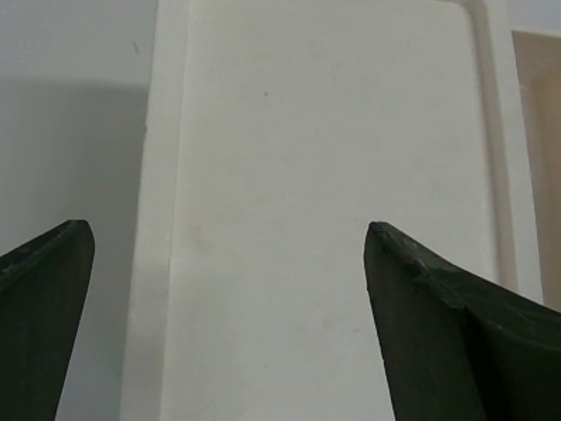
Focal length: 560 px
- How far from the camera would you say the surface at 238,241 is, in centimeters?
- I'd say 27.0 centimeters.
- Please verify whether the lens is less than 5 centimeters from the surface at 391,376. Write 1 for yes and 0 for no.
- 0
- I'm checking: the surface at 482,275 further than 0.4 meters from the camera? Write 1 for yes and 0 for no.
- 0
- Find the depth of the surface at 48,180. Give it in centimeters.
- Roughly 48.7 centimeters.
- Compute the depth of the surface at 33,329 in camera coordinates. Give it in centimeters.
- That's 10.9 centimeters.
